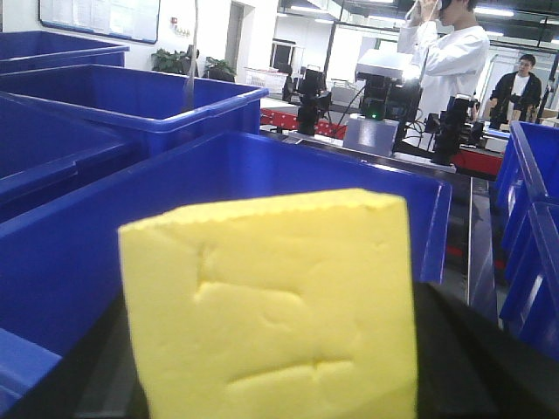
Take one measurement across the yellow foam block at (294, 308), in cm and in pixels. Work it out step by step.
Real span ≈ 5.3 cm
Endpoints: (128, 319), (413, 301)
Span in the image = sqrt((413 - 128)^2 + (319 - 301)^2) = 286 px
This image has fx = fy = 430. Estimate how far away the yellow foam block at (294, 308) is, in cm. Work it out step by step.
Distance = focal length * real span / span in the image = 430 * 5.3 / 286 = 8.0 cm
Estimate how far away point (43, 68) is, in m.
0.96
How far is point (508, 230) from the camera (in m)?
0.75
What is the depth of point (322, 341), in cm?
8.0
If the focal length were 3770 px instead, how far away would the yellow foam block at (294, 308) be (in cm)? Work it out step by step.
Distance = focal length * real span / span in the image = 3770 * 5.3 / 286 = 69.9 cm
